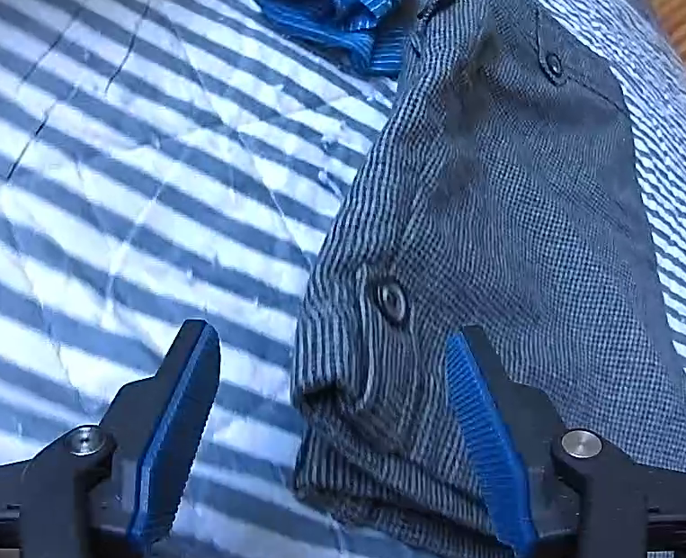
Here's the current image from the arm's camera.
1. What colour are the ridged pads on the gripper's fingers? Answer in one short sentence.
The ridged pads are blue.
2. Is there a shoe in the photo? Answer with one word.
No
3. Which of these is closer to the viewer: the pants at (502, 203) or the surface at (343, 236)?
The surface at (343, 236) is the nearer one.
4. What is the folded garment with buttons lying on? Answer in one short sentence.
It is lying on a striped cloth.
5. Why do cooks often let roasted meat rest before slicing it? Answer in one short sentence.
Resting helps the meat keep more of its juices when it is cut.
